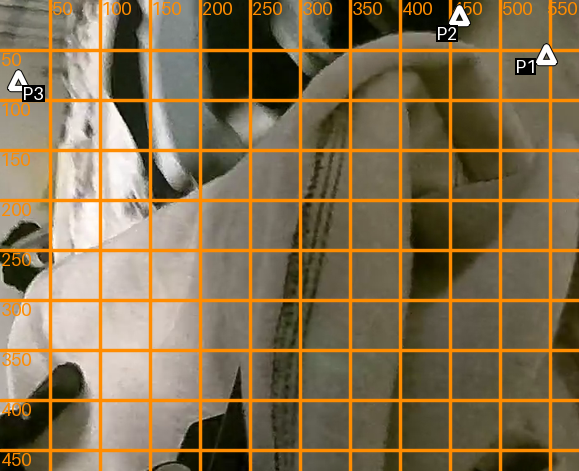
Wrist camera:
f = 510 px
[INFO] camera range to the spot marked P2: 32 cm.
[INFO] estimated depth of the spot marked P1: 28 cm.
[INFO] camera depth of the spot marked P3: 188 cm.
